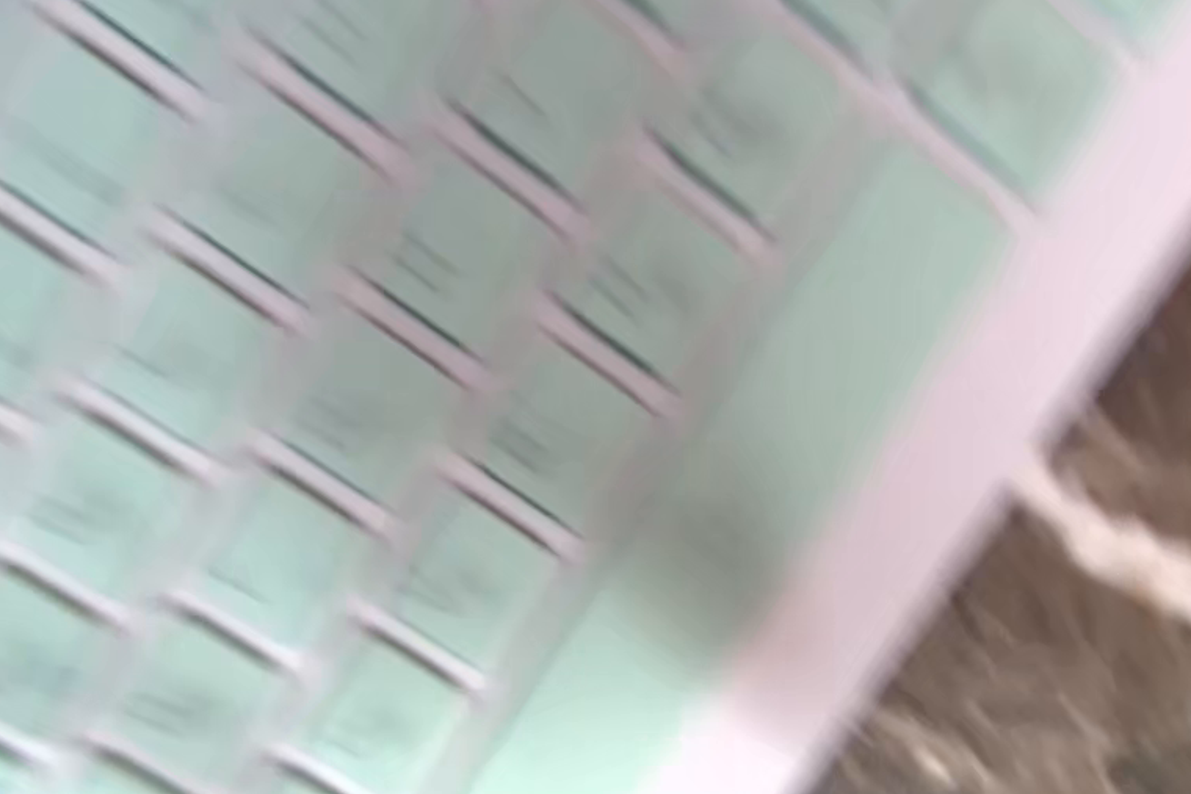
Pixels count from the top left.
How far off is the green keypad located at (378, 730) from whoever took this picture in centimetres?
12 cm
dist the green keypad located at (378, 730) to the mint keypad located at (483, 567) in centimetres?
2 cm
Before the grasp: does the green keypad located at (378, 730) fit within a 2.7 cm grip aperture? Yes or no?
Yes
